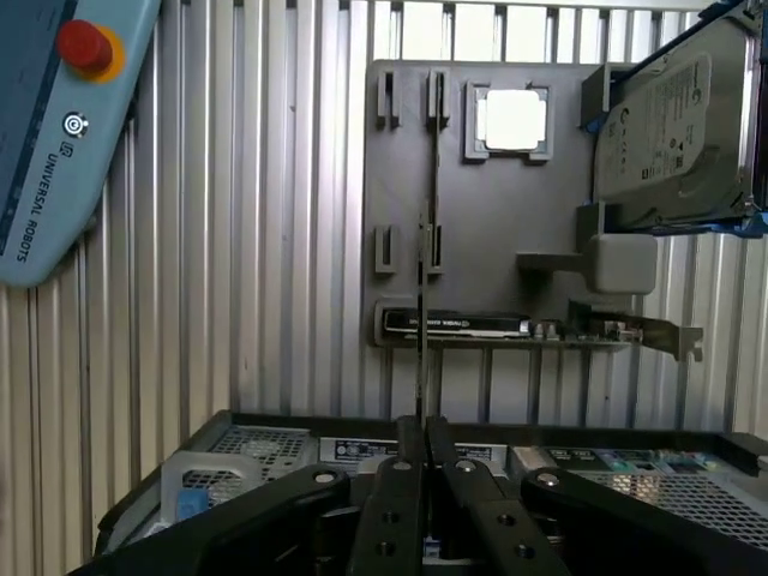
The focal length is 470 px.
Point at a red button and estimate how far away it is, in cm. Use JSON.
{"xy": [84, 47], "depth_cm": 29.5}
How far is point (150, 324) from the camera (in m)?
0.367
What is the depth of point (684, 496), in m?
0.289
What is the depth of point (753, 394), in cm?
37.6
